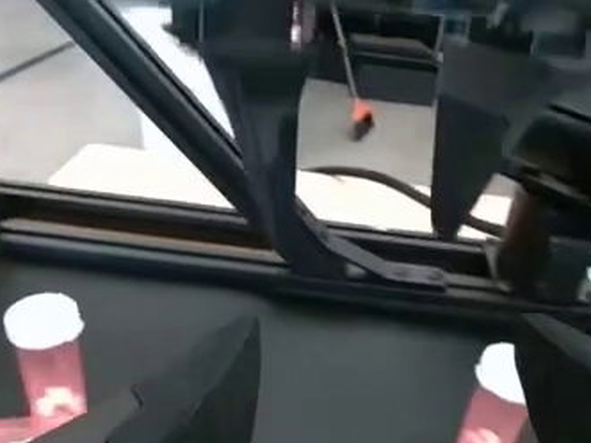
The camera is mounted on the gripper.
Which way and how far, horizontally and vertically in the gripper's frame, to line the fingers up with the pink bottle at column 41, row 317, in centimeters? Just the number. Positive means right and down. [-12.6, 5.3]
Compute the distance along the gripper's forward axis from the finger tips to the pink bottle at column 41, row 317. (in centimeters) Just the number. 10.5
